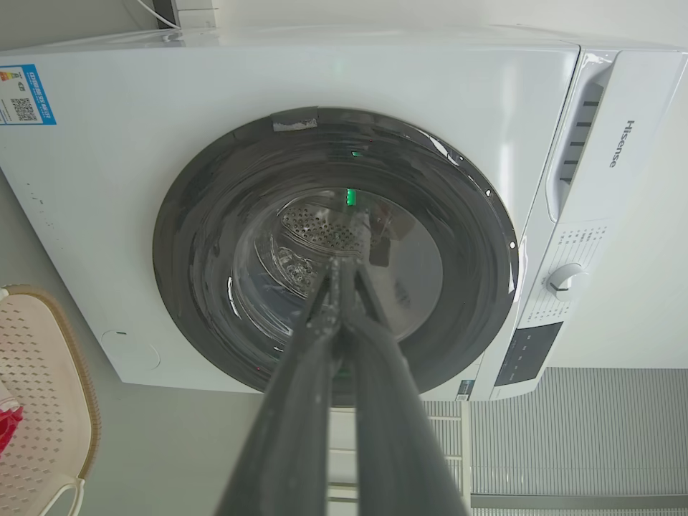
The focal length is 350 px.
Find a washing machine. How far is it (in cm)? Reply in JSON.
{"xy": [222, 155], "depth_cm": 40.2}
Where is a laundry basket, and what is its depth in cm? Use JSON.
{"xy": [15, 316], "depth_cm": 42.6}
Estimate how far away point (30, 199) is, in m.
0.500
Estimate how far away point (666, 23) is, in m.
0.759
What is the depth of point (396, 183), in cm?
42.5
